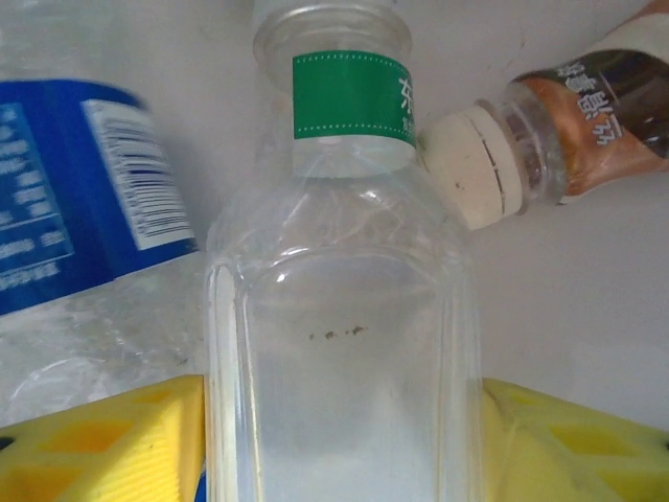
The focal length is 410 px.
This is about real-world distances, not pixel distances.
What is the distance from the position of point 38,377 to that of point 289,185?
0.067 metres

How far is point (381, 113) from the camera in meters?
0.092

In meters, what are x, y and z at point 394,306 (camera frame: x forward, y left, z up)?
(0.091, -0.014, -0.012)

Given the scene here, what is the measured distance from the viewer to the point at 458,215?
10.9cm

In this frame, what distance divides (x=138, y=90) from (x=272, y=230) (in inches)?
3.12

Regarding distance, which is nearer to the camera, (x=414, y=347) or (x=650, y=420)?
(x=414, y=347)

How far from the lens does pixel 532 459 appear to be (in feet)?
0.213

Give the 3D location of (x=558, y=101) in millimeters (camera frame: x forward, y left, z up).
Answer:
(96, -53, 35)

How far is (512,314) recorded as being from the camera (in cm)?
13.2

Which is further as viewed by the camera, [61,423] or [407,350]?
[407,350]

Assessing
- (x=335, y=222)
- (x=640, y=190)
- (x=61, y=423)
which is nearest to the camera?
(x=61, y=423)

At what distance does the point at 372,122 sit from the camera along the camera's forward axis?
0.091 m

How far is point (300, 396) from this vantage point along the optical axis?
9.0 centimetres

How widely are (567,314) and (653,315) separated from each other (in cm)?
2.8

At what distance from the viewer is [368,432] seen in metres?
0.090

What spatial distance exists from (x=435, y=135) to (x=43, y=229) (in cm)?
9.1

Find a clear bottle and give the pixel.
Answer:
[340, 293]

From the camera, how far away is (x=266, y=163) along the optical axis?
0.131 meters
